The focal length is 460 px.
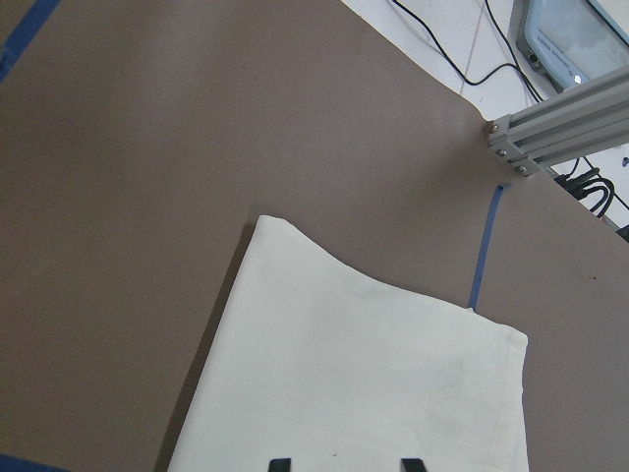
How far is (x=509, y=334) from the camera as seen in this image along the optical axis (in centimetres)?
44.6

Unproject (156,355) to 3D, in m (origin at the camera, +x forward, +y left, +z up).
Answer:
(0.277, 0.096, -0.071)

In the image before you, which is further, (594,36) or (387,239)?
(594,36)

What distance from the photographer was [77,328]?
0.843 ft

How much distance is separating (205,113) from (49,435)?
0.216 m

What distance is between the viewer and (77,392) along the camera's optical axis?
25.2 cm

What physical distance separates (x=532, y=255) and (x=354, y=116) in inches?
9.86

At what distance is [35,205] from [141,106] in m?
0.089

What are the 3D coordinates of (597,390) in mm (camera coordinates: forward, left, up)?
(508, -315, -170)

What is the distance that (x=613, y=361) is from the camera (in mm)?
534

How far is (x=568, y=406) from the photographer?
477mm

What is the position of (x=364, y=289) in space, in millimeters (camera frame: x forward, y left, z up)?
(364, -39, -41)

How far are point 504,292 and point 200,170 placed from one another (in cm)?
31.7

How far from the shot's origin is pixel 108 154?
281 millimetres

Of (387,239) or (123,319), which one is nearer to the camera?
(123,319)

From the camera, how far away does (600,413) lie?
50.5 centimetres

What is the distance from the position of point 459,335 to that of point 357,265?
0.410ft

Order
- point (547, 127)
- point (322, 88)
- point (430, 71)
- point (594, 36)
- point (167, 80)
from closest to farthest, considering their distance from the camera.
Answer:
point (167, 80) → point (322, 88) → point (547, 127) → point (430, 71) → point (594, 36)

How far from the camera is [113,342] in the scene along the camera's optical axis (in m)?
0.266

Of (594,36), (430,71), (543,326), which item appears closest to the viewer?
(543,326)

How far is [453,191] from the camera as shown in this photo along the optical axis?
17.12 inches

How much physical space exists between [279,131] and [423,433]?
267 mm

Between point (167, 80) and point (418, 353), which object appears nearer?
point (167, 80)
